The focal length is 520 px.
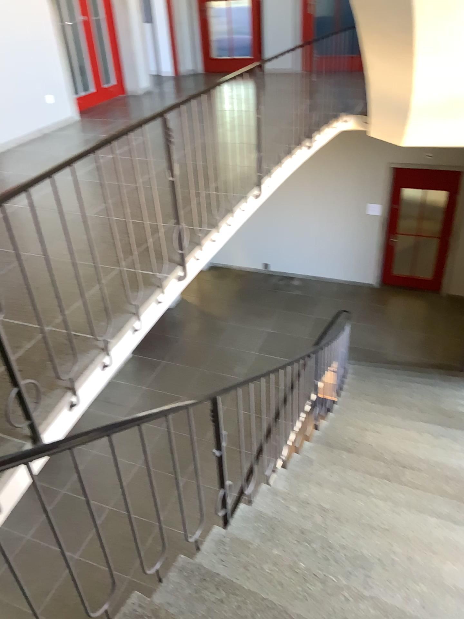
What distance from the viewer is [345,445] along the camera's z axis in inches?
165

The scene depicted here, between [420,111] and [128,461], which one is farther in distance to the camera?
[420,111]

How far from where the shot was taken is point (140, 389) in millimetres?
2693

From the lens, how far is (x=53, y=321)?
2.58 metres

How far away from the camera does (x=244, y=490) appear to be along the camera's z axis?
114 inches

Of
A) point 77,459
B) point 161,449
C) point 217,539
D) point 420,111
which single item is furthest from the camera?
point 420,111

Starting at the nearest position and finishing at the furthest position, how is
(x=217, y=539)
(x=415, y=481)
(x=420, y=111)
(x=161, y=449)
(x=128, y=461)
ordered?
(x=128, y=461) → (x=161, y=449) → (x=217, y=539) → (x=415, y=481) → (x=420, y=111)

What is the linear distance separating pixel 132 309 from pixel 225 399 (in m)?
0.73

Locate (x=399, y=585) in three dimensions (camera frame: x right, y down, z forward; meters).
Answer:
(0.79, 1.32, 2.42)

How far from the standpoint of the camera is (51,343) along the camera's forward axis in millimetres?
2465

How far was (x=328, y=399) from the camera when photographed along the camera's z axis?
4.52 meters

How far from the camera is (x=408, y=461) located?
4.05 meters

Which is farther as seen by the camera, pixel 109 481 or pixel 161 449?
pixel 161 449

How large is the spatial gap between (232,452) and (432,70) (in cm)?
287

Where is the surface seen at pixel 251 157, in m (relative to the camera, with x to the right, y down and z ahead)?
(0.16, -1.13, 4.01)

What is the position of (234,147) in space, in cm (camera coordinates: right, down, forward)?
(3, -118, 391)

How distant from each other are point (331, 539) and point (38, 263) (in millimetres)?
2229

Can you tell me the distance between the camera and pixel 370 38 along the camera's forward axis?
3314 millimetres

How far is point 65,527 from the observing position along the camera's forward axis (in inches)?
61.9

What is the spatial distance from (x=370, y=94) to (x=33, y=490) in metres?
3.78

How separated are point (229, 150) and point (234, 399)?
6.72 feet

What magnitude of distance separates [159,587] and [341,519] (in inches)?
48.2

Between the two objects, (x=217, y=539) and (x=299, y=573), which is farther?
(x=217, y=539)
